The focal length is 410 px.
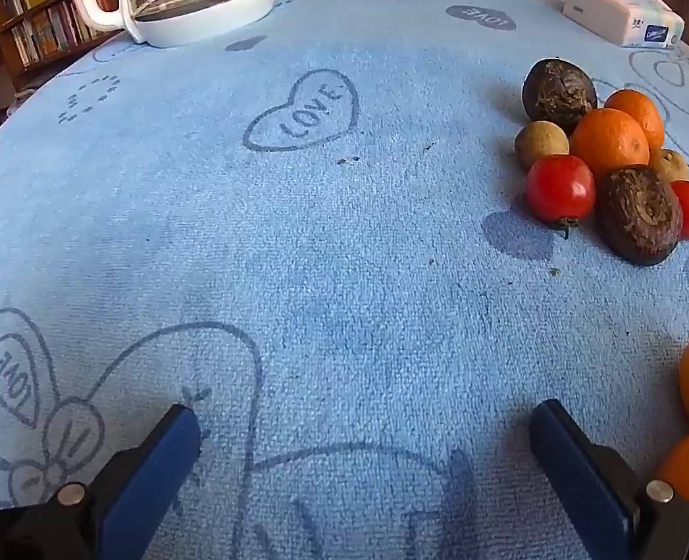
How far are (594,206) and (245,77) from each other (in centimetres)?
21.4

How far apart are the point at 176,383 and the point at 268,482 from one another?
0.141 feet

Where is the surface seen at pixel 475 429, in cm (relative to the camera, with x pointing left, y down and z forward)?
(-3.6, 4.2, 10.3)

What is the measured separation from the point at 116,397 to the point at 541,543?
134mm

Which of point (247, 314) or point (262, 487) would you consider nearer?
point (262, 487)

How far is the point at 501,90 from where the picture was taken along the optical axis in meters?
0.210

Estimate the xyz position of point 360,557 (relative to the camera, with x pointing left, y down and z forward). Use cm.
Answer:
(-0.3, 6.9, 8.4)

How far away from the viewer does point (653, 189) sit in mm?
125

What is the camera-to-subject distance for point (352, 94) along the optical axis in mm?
210

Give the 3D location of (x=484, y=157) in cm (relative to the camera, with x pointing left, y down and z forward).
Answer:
(-6.4, -5.7, 17.3)

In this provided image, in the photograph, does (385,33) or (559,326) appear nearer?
(559,326)

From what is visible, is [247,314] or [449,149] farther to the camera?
[449,149]

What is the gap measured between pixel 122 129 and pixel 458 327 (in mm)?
220

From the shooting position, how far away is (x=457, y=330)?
0.404 feet

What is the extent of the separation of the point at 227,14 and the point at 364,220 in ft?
0.909

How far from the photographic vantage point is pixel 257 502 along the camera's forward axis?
94 mm

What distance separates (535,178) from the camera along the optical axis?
0.141m

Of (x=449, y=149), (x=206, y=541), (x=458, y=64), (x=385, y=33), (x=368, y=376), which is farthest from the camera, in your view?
(x=385, y=33)

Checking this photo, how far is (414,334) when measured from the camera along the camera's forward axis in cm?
12.3

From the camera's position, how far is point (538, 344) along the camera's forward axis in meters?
0.117

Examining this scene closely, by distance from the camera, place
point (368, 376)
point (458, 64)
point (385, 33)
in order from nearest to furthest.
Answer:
point (368, 376) < point (458, 64) < point (385, 33)

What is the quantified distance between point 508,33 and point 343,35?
138 mm

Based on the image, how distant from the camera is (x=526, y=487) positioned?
0.299 ft
